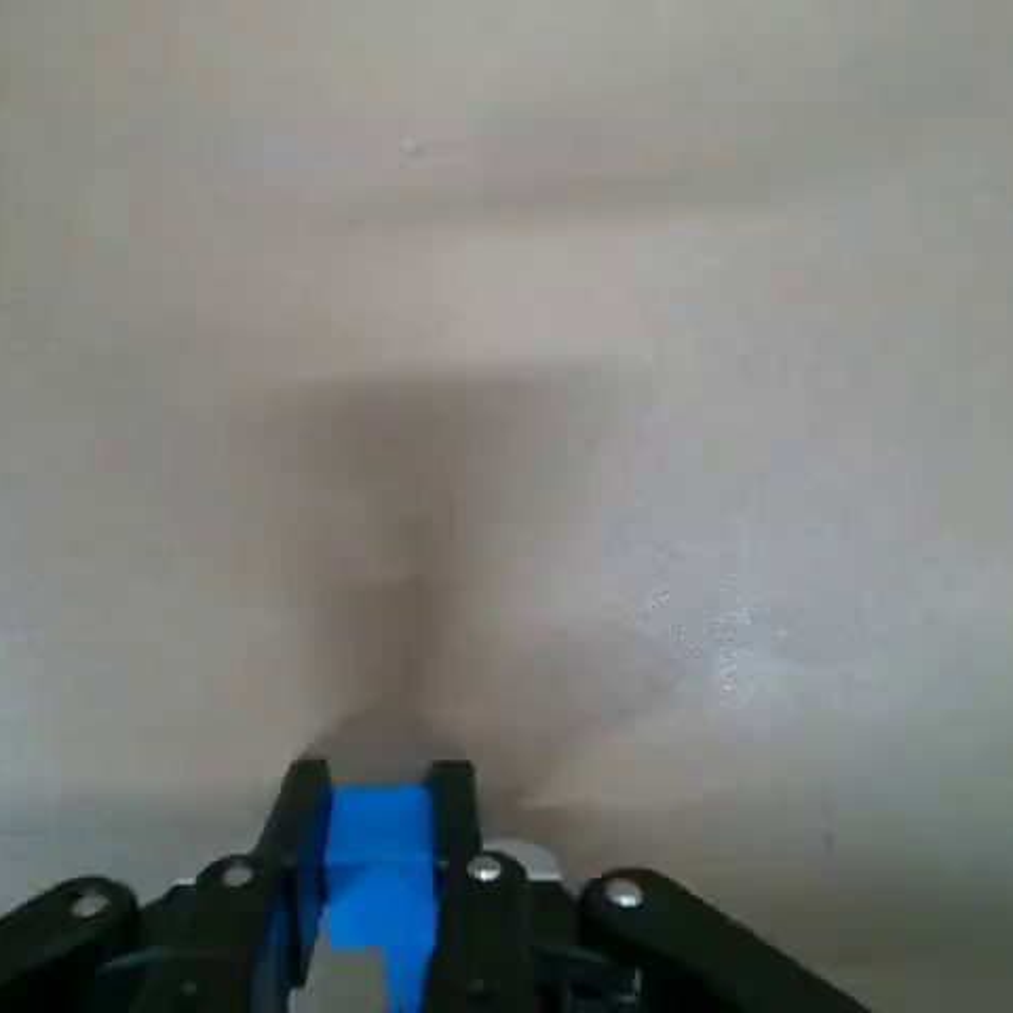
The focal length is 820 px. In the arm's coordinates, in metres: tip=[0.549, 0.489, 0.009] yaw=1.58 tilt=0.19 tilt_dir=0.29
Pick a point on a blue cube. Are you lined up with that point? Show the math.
Blue cube: at (376, 881)
Where the gripper would land: (390, 796)
Error right in the picture ≈ -0.002 m
Error up in the picture ≈ 0.003 m
Picture right, in the arm's axes = (cos(yaw), sin(yaw)) = (cos(1.58), sin(1.58)) = (-0.009, 1.000)
Picture up, in the arm's axes = (-sin(yaw), cos(yaw)) = (-1.000, -0.009)
Move = error right × picture right + error up × picture up = -0.002 × (-0.009, 1.000) + 0.003 × (-1.000, -0.009) = (-0.003, -0.002) m
New position = tip + move = (0.549, 0.489) + (-0.003, -0.002) = (0.546, 0.487) m
Distance to move = √((-0.003)² + (-0.002)²) = 0.004 m
Lined up (within 0.02 m)? 0.004 < 0.02, so yes
